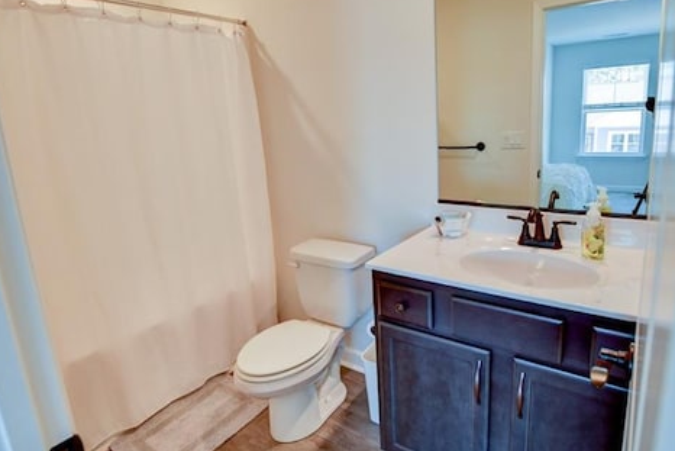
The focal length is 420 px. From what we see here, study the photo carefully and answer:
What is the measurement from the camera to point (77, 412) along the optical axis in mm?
1931

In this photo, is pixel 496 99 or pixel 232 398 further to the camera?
pixel 232 398

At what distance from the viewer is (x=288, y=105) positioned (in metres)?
2.27

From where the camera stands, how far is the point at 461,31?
167 centimetres

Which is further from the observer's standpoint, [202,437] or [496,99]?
[202,437]

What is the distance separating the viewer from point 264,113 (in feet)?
7.90

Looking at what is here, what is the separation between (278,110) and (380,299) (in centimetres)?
130

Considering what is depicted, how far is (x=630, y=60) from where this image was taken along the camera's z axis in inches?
52.5

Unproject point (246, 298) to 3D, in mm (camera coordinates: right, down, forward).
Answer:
(-528, 421, 2500)

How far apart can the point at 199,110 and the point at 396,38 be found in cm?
107

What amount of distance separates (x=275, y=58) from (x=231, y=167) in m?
0.65

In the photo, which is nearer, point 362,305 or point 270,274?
point 362,305

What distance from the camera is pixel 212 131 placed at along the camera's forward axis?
2229 mm

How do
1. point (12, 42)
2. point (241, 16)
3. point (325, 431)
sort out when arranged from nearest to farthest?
point (12, 42), point (325, 431), point (241, 16)

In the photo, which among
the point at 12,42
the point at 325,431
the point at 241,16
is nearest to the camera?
the point at 12,42

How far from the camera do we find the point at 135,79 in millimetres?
1939

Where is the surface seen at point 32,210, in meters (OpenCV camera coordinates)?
(-1.20, -0.06, 1.69)

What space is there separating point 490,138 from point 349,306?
40.9 inches

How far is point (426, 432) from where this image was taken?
5.08 ft

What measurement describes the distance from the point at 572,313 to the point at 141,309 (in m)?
1.86

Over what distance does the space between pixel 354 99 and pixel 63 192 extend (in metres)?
1.33

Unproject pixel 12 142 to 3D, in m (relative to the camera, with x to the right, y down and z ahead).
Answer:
(-1.24, -0.32, 1.63)

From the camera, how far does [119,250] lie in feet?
6.45
